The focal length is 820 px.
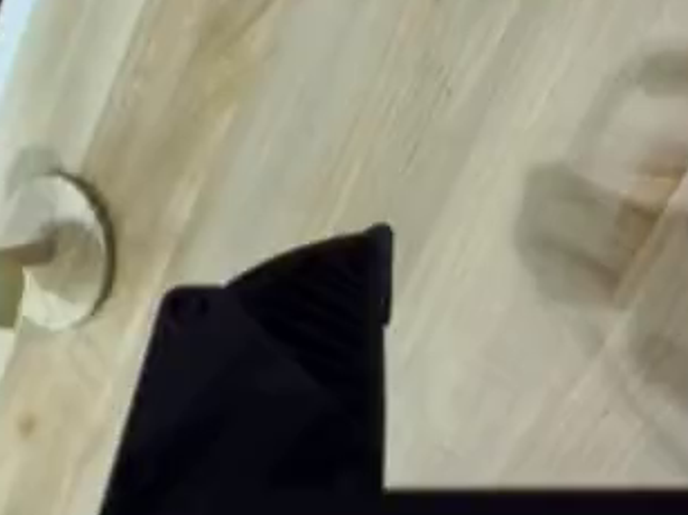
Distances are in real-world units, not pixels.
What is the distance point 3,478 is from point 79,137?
256mm

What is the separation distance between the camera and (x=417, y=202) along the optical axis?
0.415 meters

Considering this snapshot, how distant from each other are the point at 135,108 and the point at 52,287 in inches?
5.37

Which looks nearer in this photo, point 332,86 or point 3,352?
point 332,86

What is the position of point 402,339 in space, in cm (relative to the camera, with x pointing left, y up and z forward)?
(-3.1, -4.2, 42.8)

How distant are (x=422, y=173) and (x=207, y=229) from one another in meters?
0.144

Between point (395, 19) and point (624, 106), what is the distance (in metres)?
0.124

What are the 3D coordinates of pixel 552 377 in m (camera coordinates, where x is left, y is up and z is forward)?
(-0.100, -0.057, 0.389)

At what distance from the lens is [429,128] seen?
1.333 ft

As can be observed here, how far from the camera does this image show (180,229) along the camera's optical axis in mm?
497

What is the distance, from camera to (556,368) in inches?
15.25

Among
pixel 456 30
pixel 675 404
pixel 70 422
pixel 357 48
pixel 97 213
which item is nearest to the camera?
pixel 675 404

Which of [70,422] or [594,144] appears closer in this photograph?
[594,144]

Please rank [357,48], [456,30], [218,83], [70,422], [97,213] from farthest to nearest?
[70,422] → [97,213] → [218,83] → [357,48] → [456,30]

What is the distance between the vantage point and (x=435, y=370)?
420mm

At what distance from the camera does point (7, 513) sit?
0.609 m

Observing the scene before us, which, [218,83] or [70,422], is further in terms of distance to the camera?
[70,422]

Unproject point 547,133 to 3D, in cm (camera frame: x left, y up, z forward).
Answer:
(-9.6, 5.8, 37.6)

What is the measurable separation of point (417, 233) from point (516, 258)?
54 mm

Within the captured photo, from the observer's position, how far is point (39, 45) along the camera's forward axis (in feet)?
1.778

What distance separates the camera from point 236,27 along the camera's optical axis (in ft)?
1.508

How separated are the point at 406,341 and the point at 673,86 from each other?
0.181 meters

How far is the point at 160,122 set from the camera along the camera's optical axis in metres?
0.495
